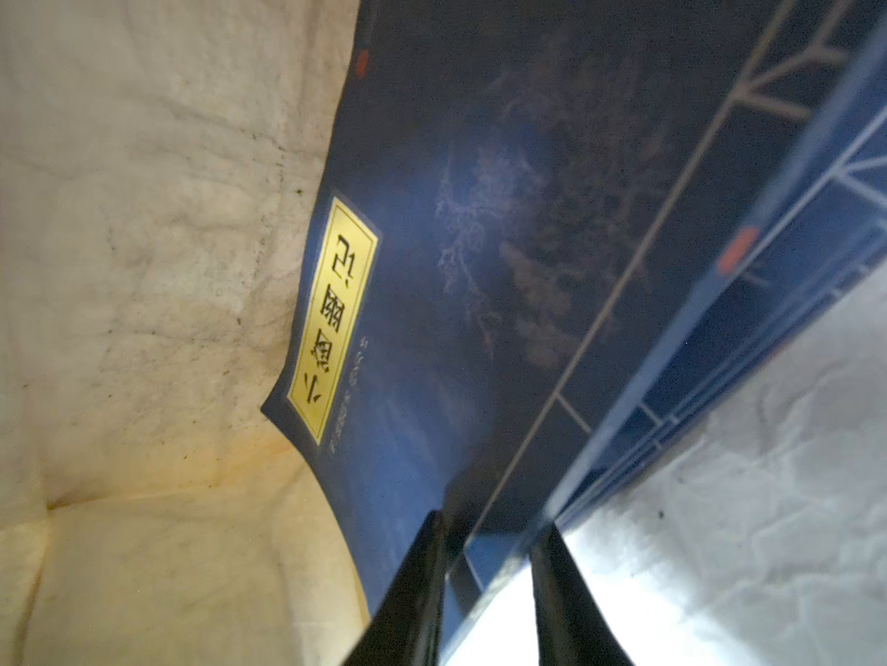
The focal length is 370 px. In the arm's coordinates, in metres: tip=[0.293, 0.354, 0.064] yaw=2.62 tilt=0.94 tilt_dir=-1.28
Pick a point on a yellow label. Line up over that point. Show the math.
Yellow label: at (348, 253)
Going straight down, the gripper lands at: (586, 498)
Error right in the image ≈ -0.058 m
Error up in the image ≈ 0.079 m
Image right, in the arm's axes = (cos(yaw), sin(yaw)) = (cos(2.62), sin(2.62)) = (-0.867, 0.498)
Image up, in the arm's axes = (-sin(yaw), cos(yaw)) = (-0.498, -0.867)
Move = error right · image right + error up · image up = -0.058 · (-0.867, 0.498) + 0.079 · (-0.498, -0.867) = (0.011, -0.097) m
Target = tip + move = (0.293, 0.354) + (0.011, -0.097) = (0.304, 0.257) m
Length of the move = √(0.011² + (-0.097)²) = 0.098 m
Lined up to begin with (within 0.02 m)? 0.098 ≥ 0.02, so no
